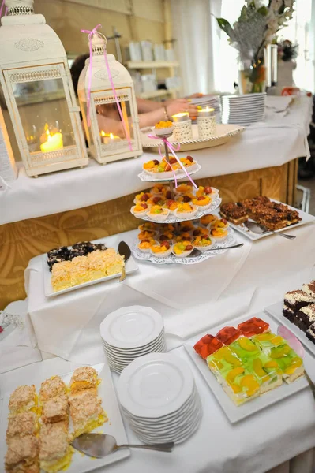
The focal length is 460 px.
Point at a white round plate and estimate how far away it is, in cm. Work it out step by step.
Pixel: (188, 259)
Edges: (136, 258), (234, 242)
Apparent size = sqrt((234 - 136)^2 + (258 - 242)^2) = 99 px
Real size ≈ 29.3 cm
Distance from the camera = focal length * real size / apparent size = 460 * 29.3 / 99 = 136.1 cm
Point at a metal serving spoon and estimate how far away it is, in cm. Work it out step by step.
Pixel: (110, 445)
Edges: (71, 444), (172, 447)
Apparent size = sqrt((172 - 71)^2 + (447 - 444)^2) = 101 px
Real size ≈ 22.4 cm
Distance from the camera = focal length * real size / apparent size = 460 * 22.4 / 101 = 102.0 cm
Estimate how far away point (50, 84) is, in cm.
129.1
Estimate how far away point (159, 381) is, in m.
1.064
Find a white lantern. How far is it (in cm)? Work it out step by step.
Pixel: (106, 108)
Edges: (96, 34), (117, 160)
Apparent size = sqrt((117 - 96)^2 + (160 - 34)^2) = 128 px
Real size ≈ 38.6 cm
Distance from the camera = focal length * real size / apparent size = 460 * 38.6 / 128 = 138.7 cm
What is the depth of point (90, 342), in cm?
130.7
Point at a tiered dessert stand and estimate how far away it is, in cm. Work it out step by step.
Pixel: (177, 221)
Edges: (159, 134), (191, 263)
Apparent size = sqrt((191 - 159)^2 + (263 - 134)^2) = 133 px
Real size ≈ 38.9 cm
Distance from the camera = focal length * real size / apparent size = 460 * 38.9 / 133 = 134.5 cm
